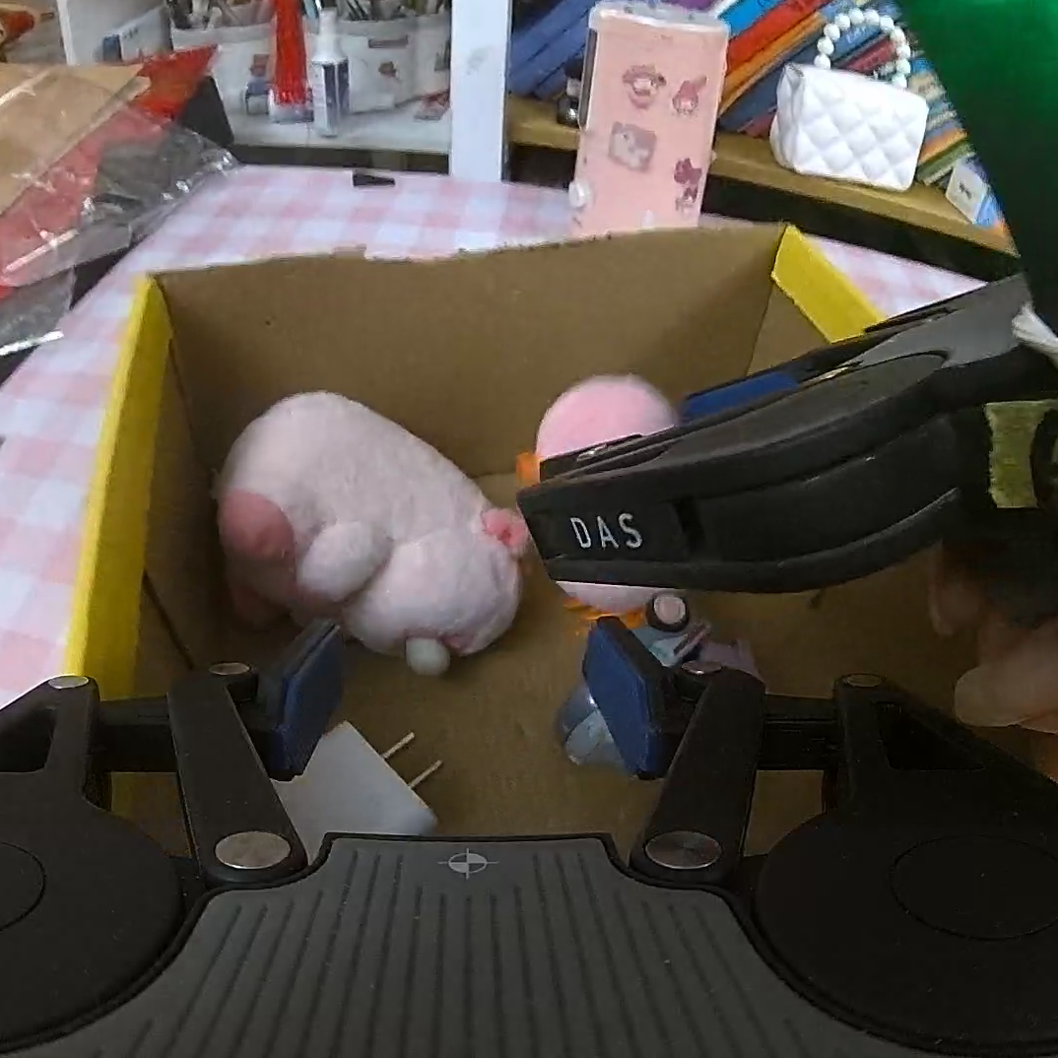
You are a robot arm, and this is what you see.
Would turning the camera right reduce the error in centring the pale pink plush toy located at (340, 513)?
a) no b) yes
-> a
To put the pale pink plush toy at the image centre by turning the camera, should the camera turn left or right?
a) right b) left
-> b
